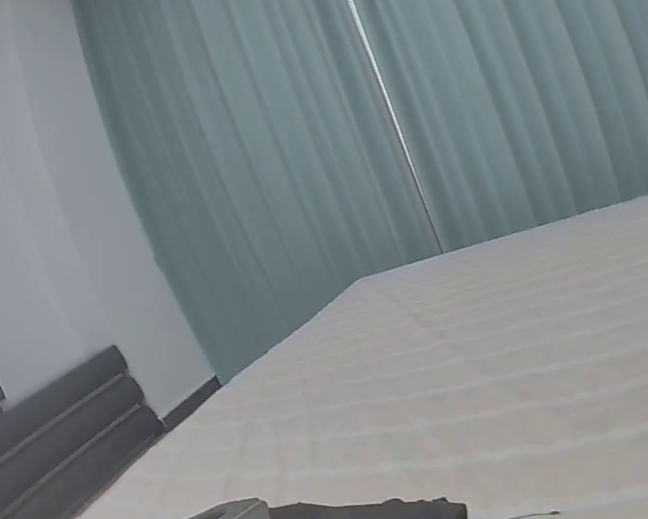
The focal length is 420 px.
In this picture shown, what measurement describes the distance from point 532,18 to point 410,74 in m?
0.533

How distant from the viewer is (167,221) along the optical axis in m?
2.403

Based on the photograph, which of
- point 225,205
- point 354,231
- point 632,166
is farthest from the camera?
point 225,205

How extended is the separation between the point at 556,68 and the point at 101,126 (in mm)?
2414

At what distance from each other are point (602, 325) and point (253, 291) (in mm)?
1920

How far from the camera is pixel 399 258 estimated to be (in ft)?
6.097

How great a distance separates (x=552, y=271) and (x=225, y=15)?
1.936m

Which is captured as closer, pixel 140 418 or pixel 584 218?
pixel 584 218

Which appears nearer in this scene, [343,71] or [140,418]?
[343,71]

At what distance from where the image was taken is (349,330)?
1.043 m

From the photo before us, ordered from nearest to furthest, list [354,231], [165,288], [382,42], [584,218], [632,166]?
[584,218] → [632,166] → [382,42] → [354,231] → [165,288]

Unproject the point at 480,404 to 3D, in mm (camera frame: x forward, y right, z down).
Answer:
(472, 187, 179)

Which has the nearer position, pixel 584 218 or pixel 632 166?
pixel 584 218

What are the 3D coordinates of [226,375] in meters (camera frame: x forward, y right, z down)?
(2.541, -0.608, 0.682)

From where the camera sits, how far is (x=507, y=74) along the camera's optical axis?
57.50 inches

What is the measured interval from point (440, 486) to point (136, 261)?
7.759 feet

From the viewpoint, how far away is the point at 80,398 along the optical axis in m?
1.955

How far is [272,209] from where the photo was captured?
6.827ft

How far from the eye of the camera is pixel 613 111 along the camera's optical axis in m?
1.308

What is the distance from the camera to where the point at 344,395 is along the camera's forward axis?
68.2 centimetres

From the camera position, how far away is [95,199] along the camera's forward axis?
2294 mm

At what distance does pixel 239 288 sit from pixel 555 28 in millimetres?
1919

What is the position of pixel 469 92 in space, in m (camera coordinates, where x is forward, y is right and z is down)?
(1.546, 0.546, -0.673)
